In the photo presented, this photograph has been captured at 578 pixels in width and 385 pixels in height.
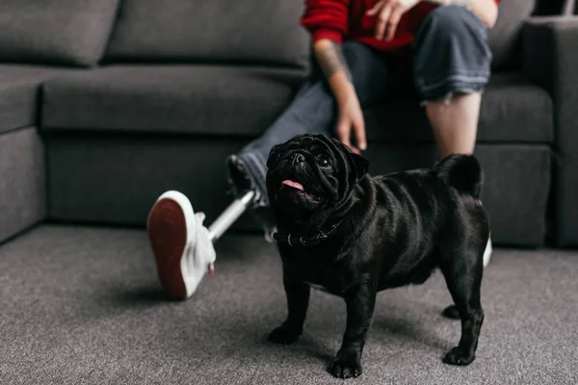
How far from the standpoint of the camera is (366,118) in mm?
1655

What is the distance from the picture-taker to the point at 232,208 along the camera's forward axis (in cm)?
153

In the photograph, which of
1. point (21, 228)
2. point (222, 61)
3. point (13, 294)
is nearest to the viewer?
point (13, 294)

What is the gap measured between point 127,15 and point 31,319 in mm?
1262

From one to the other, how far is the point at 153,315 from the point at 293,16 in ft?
3.73

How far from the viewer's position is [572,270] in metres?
1.59

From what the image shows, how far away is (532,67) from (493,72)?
202 millimetres

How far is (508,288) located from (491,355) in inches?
13.7

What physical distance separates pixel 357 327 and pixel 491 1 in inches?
34.9

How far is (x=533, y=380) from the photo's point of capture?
3.58 ft

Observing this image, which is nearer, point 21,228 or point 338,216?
point 338,216

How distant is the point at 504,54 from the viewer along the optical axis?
1984mm

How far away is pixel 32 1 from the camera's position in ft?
7.30

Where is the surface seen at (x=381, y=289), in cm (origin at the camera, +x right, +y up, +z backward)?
(16, -17, -118)

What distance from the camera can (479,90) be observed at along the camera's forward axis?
1.50 m

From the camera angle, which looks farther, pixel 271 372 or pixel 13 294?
pixel 13 294

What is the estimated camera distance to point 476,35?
1474mm

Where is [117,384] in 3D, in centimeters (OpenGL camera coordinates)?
(-27, -30, -108)

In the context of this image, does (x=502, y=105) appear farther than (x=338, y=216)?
Yes

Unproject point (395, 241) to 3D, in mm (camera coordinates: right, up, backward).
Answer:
(177, -81, -1134)

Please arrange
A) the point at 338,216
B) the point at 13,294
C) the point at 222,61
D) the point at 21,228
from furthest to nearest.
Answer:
the point at 222,61 → the point at 21,228 → the point at 13,294 → the point at 338,216

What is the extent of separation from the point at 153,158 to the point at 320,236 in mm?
861

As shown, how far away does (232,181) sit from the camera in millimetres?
1564
